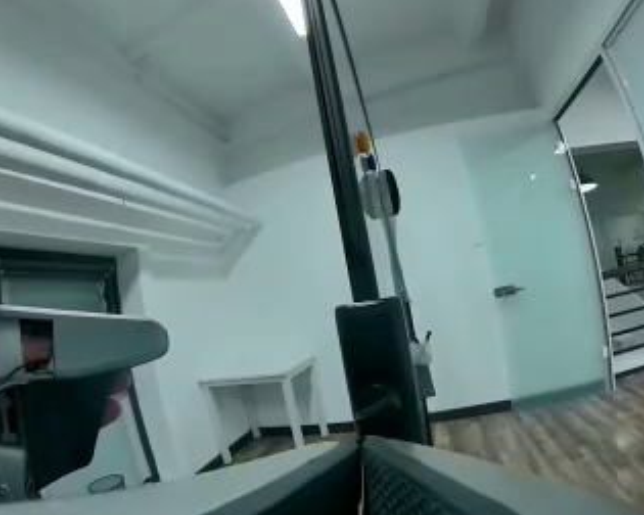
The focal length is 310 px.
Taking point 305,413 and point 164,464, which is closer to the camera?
point 164,464

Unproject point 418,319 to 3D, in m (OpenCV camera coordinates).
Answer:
(0.776, 0.503, 2.389)

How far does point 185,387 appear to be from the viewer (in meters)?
2.19

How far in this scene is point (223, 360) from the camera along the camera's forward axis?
270.6cm

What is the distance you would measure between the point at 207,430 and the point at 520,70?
13.977ft

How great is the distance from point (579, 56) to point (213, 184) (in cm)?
328.1

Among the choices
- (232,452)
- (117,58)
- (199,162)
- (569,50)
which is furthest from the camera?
(199,162)

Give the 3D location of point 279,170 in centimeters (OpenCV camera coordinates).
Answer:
(-41.7, -83.4, 295.3)

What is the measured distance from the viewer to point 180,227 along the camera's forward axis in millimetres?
2564

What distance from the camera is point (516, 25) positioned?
2.23 m

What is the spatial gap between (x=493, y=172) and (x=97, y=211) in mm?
2922

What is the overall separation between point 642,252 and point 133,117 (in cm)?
451.4

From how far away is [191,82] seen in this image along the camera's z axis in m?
2.61

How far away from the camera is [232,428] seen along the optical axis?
2.52m

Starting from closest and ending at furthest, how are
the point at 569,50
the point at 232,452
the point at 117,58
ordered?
the point at 569,50, the point at 117,58, the point at 232,452

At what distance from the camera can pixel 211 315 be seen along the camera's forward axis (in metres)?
2.71

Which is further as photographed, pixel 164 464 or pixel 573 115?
pixel 573 115

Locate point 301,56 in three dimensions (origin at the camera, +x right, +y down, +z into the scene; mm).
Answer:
(-217, -1821, 2587)

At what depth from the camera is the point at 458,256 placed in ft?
7.64

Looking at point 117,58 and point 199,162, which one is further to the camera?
point 199,162

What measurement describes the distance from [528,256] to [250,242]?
245.9 centimetres

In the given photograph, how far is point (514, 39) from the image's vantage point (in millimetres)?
2360

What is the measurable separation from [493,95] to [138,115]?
9.890 ft
